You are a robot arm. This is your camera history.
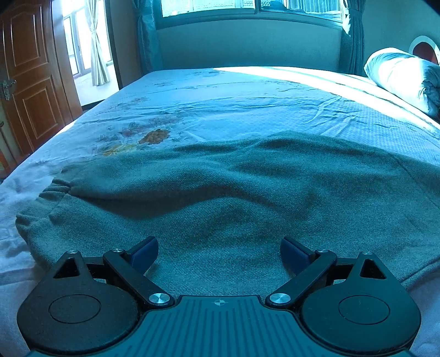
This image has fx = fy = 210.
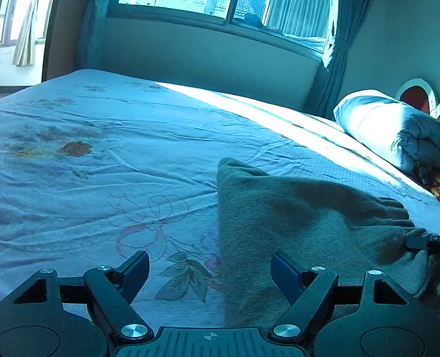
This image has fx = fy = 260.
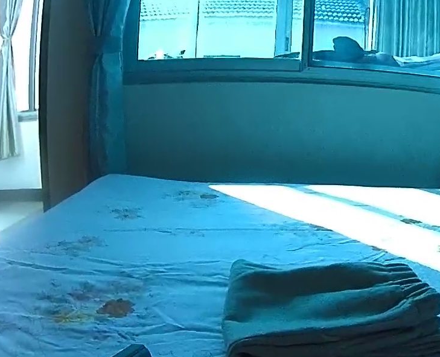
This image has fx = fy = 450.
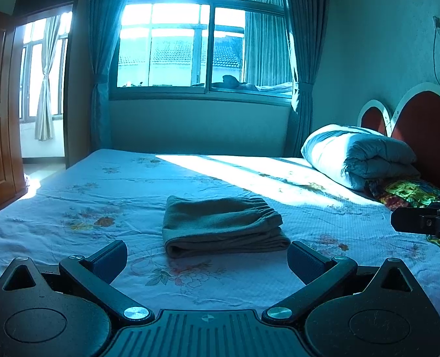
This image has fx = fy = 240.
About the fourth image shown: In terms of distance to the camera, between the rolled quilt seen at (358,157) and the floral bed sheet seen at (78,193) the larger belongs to the rolled quilt.
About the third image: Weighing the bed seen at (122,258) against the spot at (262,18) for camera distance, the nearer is the bed seen at (122,258).
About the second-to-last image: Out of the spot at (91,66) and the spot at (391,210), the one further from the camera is the spot at (91,66).
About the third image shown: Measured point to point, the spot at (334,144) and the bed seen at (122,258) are 135.6 cm apart.
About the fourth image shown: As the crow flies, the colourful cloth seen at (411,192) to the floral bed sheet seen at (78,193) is 134.0 cm.
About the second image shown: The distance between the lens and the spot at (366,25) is 152.1 cm.
